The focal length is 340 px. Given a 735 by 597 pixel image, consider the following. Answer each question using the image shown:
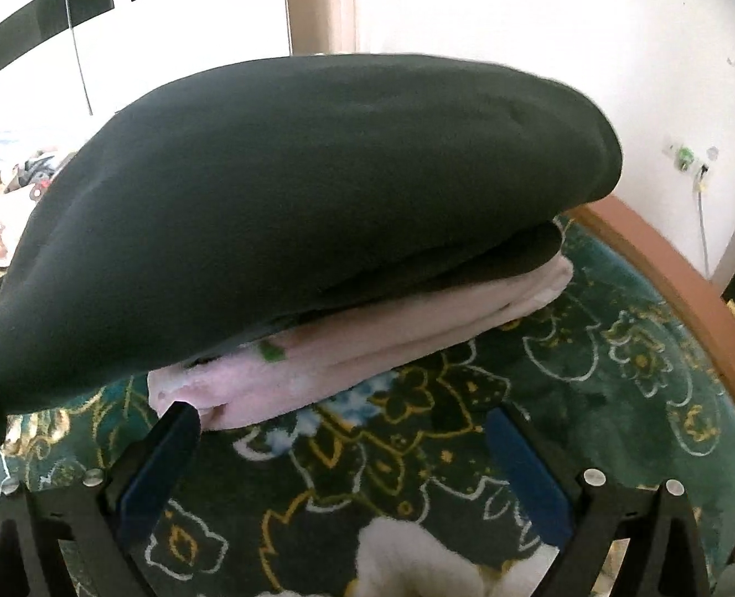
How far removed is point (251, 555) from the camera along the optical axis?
0.462ft

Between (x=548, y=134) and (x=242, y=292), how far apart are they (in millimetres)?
172

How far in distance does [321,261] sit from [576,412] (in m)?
0.202

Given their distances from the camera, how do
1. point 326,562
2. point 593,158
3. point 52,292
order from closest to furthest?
point 52,292 < point 326,562 < point 593,158

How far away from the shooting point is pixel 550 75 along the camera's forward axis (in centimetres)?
129.0

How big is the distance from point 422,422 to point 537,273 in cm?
13.4

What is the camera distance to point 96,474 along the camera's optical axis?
57mm

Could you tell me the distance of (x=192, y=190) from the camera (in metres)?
0.094

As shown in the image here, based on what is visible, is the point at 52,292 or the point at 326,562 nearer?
the point at 52,292

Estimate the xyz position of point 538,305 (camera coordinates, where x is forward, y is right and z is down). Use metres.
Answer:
(0.246, 0.136, 0.005)

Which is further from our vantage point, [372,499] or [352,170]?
[372,499]

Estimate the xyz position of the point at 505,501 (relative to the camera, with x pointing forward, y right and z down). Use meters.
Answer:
(0.160, 0.083, 0.117)

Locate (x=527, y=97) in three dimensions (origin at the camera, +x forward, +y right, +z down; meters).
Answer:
(0.164, 0.100, -0.123)

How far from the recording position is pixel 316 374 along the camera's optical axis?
195 mm

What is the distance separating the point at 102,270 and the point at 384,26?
3.302 m

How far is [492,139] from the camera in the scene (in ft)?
0.445

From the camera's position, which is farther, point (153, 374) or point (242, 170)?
point (153, 374)

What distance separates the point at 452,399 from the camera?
0.692ft

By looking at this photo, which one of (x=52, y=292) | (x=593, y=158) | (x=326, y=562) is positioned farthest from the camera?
(x=593, y=158)

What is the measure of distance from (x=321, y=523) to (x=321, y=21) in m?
3.456

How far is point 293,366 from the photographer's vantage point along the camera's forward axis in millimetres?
182

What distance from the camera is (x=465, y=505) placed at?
16.2 centimetres

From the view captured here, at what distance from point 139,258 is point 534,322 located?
26.2 cm
